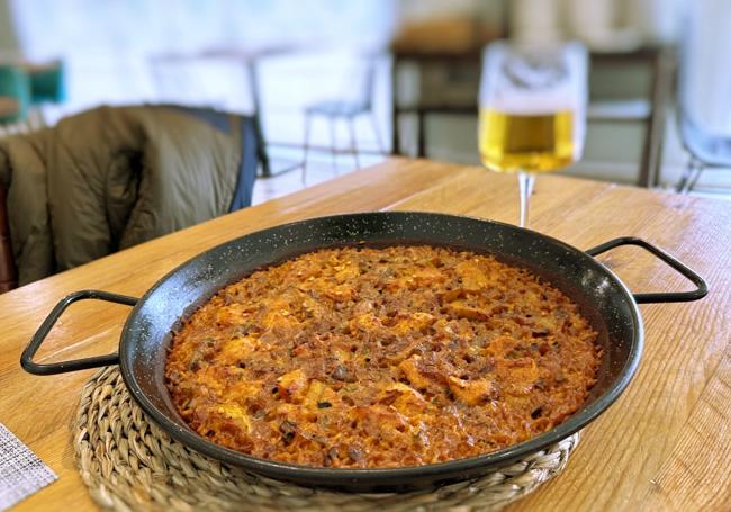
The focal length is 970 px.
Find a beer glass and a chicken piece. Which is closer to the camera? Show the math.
Beer glass: pixel (532, 111), depth ~ 81.8 cm
Chicken piece: pixel (472, 389), depth ~ 66.3 cm
Compare the depths: 66.3 < 81.8
Closer to the camera: chicken piece
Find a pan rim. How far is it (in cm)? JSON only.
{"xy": [389, 473], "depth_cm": 57.0}
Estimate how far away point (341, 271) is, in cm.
82.5
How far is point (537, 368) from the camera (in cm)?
68.3
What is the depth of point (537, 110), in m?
0.818
